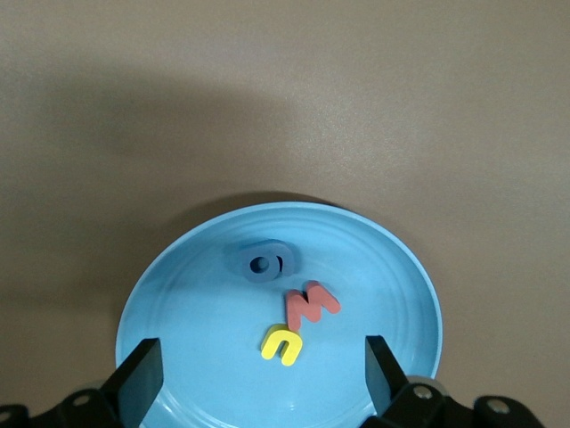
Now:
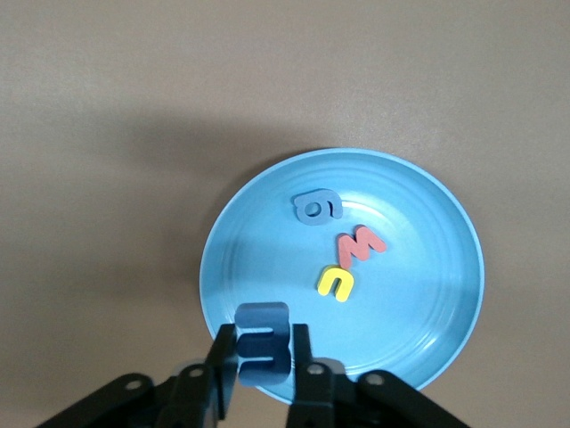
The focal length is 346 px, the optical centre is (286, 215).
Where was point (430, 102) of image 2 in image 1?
[400, 150]
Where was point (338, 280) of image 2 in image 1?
[285, 342]
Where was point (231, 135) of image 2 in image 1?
[165, 169]
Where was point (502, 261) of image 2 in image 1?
[460, 323]
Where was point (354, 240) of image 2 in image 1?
[306, 299]
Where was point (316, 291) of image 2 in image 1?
[259, 353]
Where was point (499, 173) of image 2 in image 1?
[464, 232]
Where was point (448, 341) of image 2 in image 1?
hidden
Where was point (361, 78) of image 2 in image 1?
[325, 115]
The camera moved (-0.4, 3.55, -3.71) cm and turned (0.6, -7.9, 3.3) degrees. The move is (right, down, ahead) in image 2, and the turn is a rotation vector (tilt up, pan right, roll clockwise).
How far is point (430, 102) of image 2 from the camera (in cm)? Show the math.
In image 1: (400, 150)
Lens distortion: small
Corrected for the turn = (400, 150) rotated by (-0.6, 7.9, -3.3) degrees = (451, 142)
Disparity in y = 142 - 102 = 40 px
Pixels from centre = 142 - 215 = -73 px
Depth = (focal length * move down - pixels from centre * move ahead) / disparity = (346 * 3.55 - (-73) * (-3.71)) / 40 = (1228.3 - 270.83) / 40 = 957.47 / 40 = 23.9 cm
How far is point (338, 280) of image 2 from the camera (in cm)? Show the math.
In image 1: (285, 342)
Lens distortion: small
Corrected for the turn = (285, 342) rotated by (-0.6, 7.9, -3.3) degrees = (341, 346)
Disparity in y = 346 - 280 = 66 px
Pixels from centre = 346 - 215 = 131 px
Depth = (focal length * move down - pixels from centre * move ahead) / disparity = (346 * 3.55 - 131 * (-3.71)) / 66 = (1228.3 - (-486.01)) / 66 = 1714.31 / 66 = 26.0 cm
